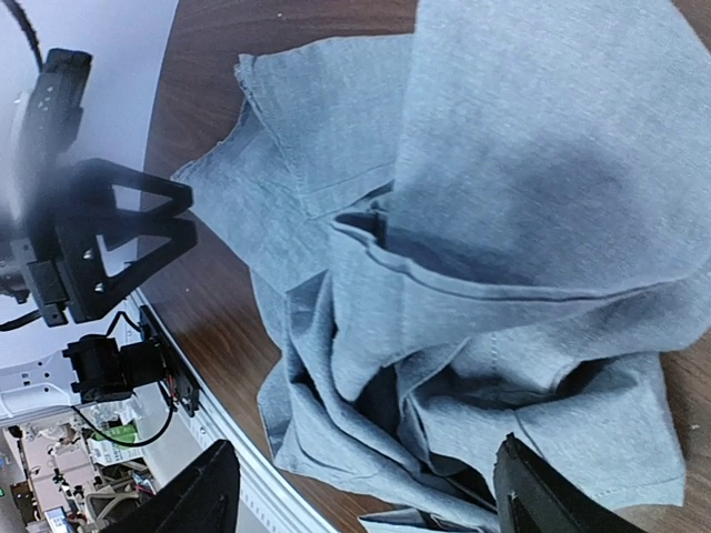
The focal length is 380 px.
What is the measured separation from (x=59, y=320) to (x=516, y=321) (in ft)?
0.726

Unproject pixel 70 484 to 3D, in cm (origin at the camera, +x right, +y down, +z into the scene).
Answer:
(-260.0, 197.2, 225.9)

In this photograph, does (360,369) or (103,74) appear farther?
(103,74)

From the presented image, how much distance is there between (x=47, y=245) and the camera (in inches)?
5.76

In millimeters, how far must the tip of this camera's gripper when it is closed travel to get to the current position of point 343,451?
82

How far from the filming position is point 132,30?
0.399m

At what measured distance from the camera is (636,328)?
0.104 metres

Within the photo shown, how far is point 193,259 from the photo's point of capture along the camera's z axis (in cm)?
39.9

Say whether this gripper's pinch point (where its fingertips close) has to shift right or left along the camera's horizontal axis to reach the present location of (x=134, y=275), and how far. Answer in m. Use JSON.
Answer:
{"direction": "left", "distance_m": 0.129}

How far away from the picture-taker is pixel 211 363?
40.2 centimetres

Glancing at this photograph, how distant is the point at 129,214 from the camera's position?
171 mm

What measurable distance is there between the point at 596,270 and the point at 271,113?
226mm

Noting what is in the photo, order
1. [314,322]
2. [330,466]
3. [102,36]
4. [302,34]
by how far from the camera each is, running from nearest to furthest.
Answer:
[314,322] → [330,466] → [302,34] → [102,36]

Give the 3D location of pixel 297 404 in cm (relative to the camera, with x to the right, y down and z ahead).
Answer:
(-3.1, 6.9, 17.5)

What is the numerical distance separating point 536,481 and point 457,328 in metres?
0.052

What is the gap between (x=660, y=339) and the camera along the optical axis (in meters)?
0.100

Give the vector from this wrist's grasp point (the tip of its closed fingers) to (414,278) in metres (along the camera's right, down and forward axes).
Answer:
(0.014, -0.051, 0.016)

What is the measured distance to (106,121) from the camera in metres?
0.435

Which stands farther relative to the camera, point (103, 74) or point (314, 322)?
point (103, 74)

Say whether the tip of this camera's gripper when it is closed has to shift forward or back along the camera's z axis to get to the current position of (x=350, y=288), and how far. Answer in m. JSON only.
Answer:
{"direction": "forward", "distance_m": 0.037}

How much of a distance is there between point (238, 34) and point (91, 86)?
278 millimetres

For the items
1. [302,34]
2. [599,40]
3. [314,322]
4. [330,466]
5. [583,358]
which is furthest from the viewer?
[302,34]

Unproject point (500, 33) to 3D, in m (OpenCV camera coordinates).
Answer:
(0.048, -0.079, 0.106)

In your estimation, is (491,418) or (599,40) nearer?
(599,40)

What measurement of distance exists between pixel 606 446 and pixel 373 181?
0.591 ft

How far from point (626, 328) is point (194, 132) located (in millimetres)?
417

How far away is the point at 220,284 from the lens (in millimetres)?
362
